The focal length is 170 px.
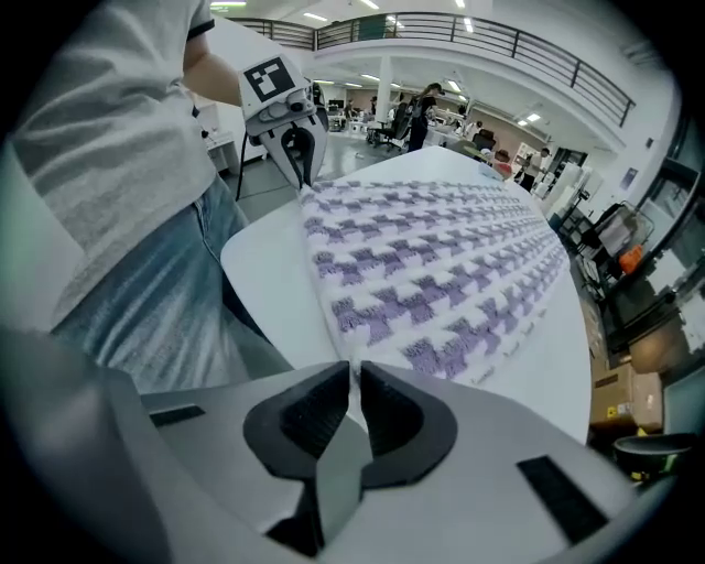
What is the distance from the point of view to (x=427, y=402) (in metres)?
0.06

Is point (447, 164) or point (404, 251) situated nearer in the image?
point (404, 251)

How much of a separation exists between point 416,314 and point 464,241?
14.4cm

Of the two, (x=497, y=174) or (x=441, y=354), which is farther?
(x=497, y=174)

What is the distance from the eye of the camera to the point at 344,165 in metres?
2.63

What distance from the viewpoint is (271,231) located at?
8.20 inches

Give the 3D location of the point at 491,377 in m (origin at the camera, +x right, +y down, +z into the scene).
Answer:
(0.134, 0.096, 0.122)

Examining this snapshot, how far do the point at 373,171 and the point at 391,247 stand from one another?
0.889 ft

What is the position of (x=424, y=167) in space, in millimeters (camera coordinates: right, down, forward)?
(203, -329, 415)

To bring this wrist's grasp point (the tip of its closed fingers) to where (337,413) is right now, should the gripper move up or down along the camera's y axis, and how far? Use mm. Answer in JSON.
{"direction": "down", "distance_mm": 30}

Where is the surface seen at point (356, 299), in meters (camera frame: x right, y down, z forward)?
(0.001, 0.018, 0.149)

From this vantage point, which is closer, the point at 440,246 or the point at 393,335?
the point at 393,335

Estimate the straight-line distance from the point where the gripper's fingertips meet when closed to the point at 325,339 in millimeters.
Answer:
36

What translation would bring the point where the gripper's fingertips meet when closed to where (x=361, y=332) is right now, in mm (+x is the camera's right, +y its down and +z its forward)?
(12, -9, 30)

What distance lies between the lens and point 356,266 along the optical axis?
6.60 inches

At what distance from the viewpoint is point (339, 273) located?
16.1cm

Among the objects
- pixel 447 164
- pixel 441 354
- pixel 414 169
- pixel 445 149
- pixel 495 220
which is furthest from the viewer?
pixel 445 149

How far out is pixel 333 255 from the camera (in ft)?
0.57

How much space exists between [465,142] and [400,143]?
2228 mm

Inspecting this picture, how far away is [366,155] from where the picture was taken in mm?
3047

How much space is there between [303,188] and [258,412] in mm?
261

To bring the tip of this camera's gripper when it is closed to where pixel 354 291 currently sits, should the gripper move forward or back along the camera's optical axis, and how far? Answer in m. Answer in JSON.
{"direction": "forward", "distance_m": 0.046}

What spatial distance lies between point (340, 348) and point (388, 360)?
0.133 feet

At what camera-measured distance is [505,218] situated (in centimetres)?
29.3

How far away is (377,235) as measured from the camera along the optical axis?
0.20 m

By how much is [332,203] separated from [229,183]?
10.551 ft

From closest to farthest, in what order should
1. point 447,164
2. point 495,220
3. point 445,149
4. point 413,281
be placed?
1. point 413,281
2. point 495,220
3. point 447,164
4. point 445,149
